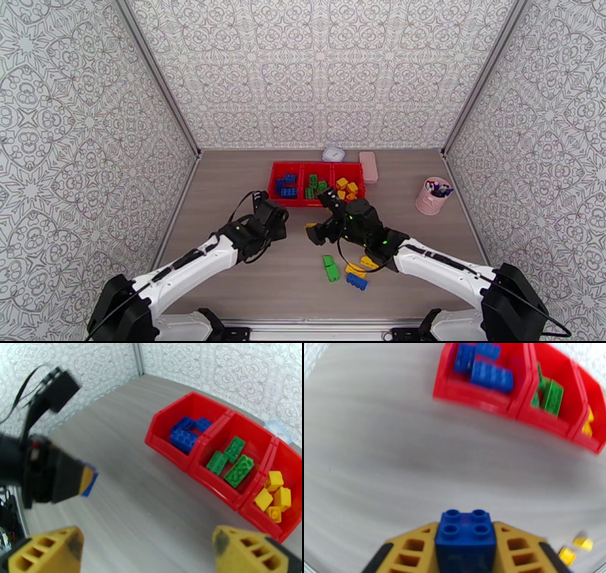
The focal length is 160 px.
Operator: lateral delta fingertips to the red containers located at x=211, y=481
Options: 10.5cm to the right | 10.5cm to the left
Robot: 10.5cm to the right
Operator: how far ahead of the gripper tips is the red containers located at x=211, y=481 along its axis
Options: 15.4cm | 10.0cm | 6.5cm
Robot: 15.4cm
